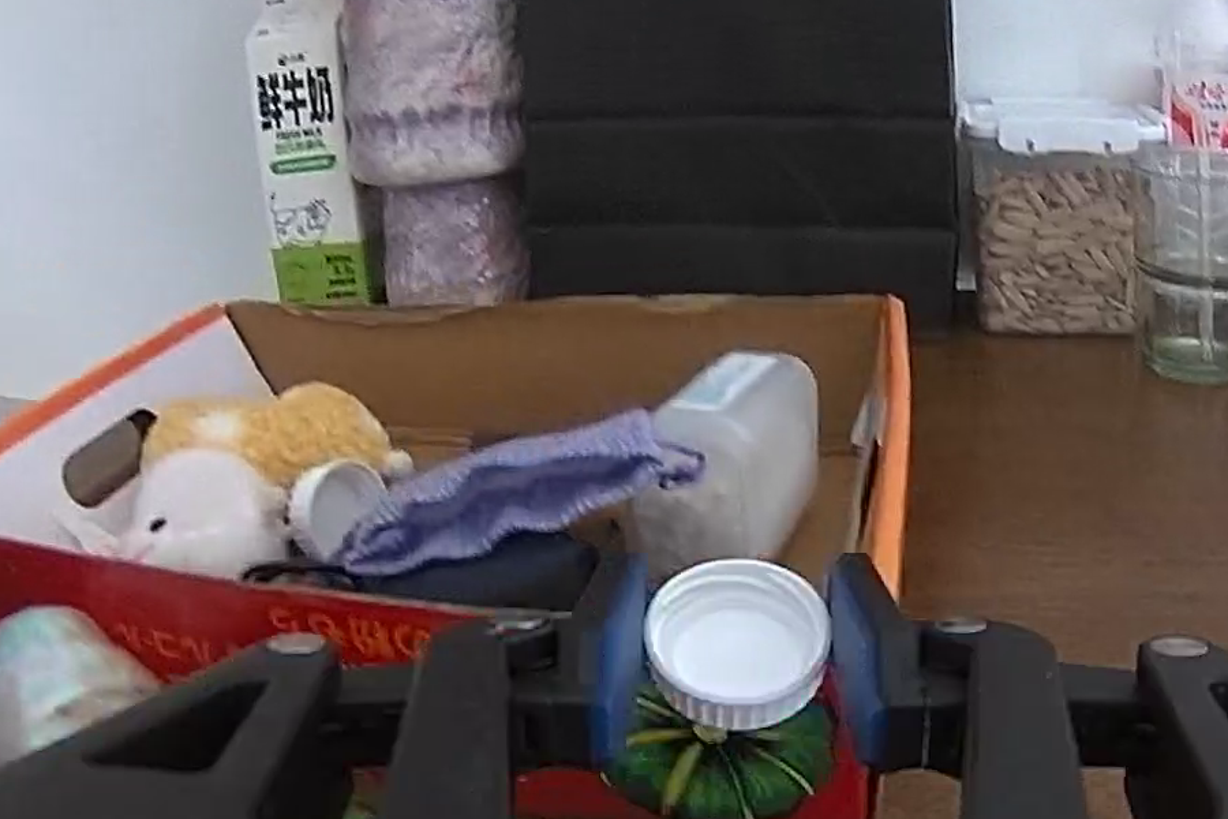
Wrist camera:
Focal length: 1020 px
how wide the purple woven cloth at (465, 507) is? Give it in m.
0.023 m, roughly.
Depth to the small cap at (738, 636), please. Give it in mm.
The depth is 120 mm.
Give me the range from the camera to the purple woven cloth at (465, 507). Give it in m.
It's about 0.254 m away.
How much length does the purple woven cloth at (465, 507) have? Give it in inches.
It's about 3.5 in long.
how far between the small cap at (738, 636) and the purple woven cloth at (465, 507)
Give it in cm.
Best guess: 15.2 cm.
